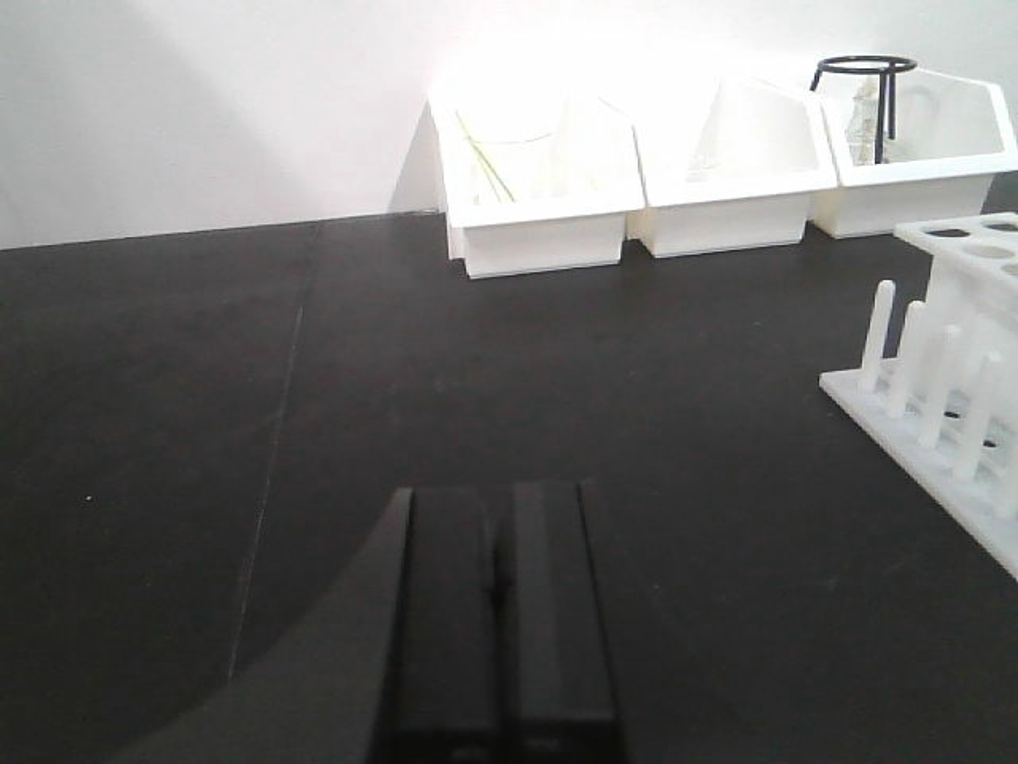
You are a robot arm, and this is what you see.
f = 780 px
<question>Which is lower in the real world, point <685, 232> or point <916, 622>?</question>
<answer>Point <916, 622>.</answer>
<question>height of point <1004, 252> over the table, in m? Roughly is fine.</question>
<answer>0.09 metres.</answer>
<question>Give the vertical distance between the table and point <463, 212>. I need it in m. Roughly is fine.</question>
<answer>0.06 metres.</answer>
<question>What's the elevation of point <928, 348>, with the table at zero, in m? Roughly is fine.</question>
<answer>0.05 metres.</answer>
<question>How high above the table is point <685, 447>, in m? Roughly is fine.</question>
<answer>0.00 metres.</answer>
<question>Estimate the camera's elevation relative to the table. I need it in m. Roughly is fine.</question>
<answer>0.25 metres.</answer>
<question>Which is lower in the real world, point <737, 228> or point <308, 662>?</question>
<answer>Point <737, 228>.</answer>
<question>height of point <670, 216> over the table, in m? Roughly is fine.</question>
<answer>0.04 metres.</answer>
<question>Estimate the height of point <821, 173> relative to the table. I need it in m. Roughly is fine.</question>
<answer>0.06 metres.</answer>
